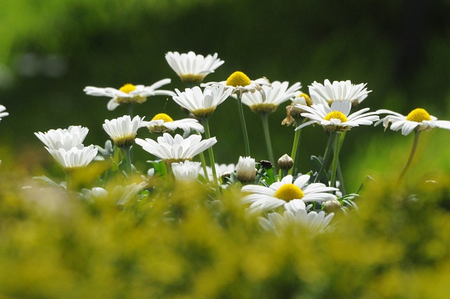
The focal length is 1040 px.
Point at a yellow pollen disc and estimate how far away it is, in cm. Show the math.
Location: (289, 192)
Opposite edges: (275, 193), (302, 192)
Span in the image = √((302 − 275)² + (193 − 192)²) = 27 px
True span ≈ 1.2 cm
Depth = focal length × true span / span in the image = 1040 × 1.2 / 27 = 46.2 cm
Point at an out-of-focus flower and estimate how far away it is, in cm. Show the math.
Location: (129, 93)
Opposite edges: (86, 93), (173, 91)
Span in the image = √((173 − 86)² + (93 − 91)²) = 87 px
True span ≈ 4.7 cm
Depth = focal length × true span / span in the image = 1040 × 4.7 / 87 = 56.2 cm
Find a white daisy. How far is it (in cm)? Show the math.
Location: (287, 194)
Opposite edges: (242, 198), (337, 189)
Span in the image = √((337 − 242)² + (198 − 189)²) = 95 px
True span ≈ 4.0 cm
Depth = focal length × true span / span in the image = 1040 × 4.0 / 95 = 43.8 cm
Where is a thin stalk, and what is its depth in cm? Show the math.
Location: (210, 148)
Opposite edges: (204, 117), (216, 183)
Span in the image = √((216 − 204)² + (183 − 117)²) = 67 px
True span ≈ 3.2 cm
Depth = focal length × true span / span in the image = 1040 × 3.2 / 67 = 49.7 cm
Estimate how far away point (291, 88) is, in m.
0.535
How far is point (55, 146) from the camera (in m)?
0.473
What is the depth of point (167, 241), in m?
0.363
